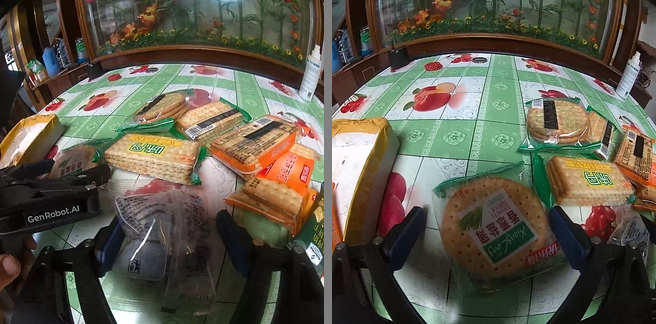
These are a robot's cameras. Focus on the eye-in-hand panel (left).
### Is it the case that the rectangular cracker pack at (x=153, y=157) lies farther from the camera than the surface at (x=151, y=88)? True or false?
false

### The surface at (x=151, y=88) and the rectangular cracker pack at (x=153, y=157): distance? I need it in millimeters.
around 225 mm

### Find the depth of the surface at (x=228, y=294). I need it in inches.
around 2.9 in

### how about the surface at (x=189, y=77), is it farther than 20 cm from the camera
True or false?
true

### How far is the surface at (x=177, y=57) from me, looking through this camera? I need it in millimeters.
around 911 mm

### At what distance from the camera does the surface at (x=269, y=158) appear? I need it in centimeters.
around 11.3 cm

